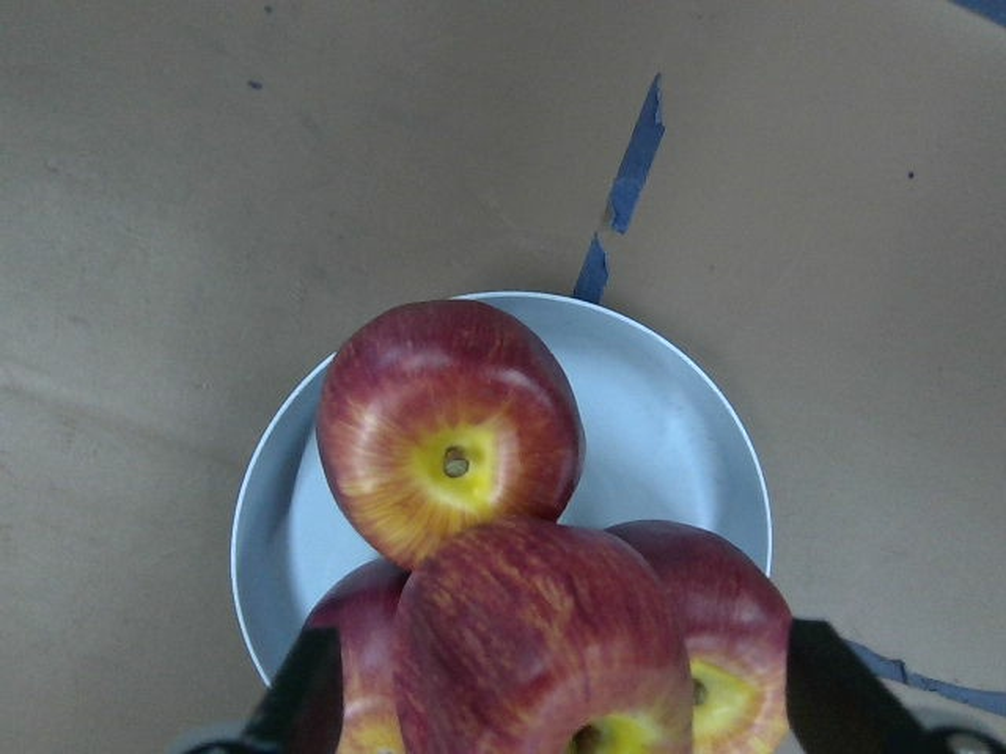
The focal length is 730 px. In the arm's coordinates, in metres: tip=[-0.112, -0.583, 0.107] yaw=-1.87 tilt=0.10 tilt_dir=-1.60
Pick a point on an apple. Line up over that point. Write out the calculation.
Apple: at (539, 644)
Where the gripper would land: (560, 641)
Offset right in the picture ~ -0.007 m
Offset up in the picture ~ 0.008 m
Picture right, in the arm's axes = (cos(yaw), sin(yaw)) = (cos(-1.87), sin(-1.87)) = (-0.295, -0.956)
Picture up, in the arm's axes = (-sin(yaw), cos(yaw)) = (0.956, -0.295)
Move = offset right * picture right + offset up * picture up = -0.007 * (-0.295, -0.956) + 0.008 * (0.956, -0.295) = (0.010, 0.004) m
Target = tip + move = (-0.112, -0.583) + (0.010, 0.004) = (-0.102, -0.579) m
Distance to move = sqrt(0.010**2 + 0.004**2) = 0.011 m
Lined up before the move (within 0.02 m)? 0.011 < 0.02, so yes
